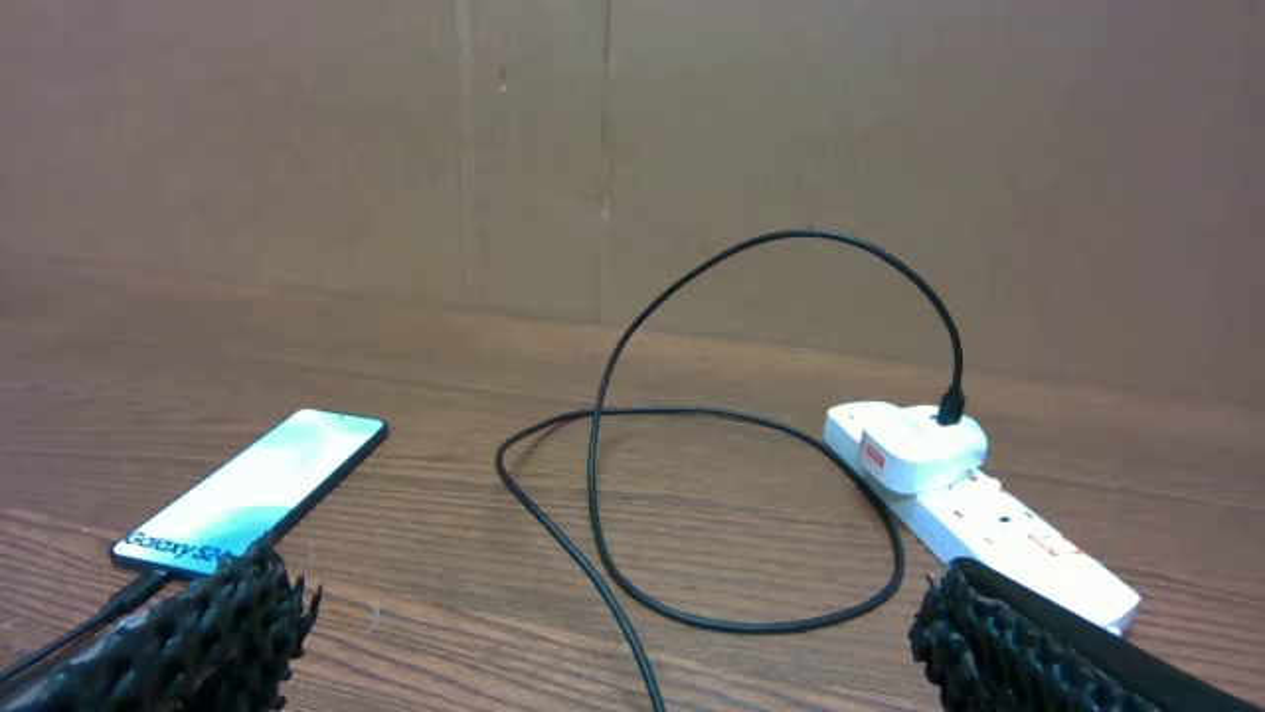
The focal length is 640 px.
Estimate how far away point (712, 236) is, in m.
0.602
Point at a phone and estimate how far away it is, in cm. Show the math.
Position in the image: (257, 495)
Opposite edges: (158, 568), (364, 418)
Size in the image = √((364 - 158)² + (568 - 418)²) = 255 px
Physical size ≈ 15.3 cm
Distance from the camera = focal length · physical size / size in the image = 640 · 15.3 / 255 = 38.4 cm
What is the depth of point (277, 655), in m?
0.087
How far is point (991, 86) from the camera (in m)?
0.505
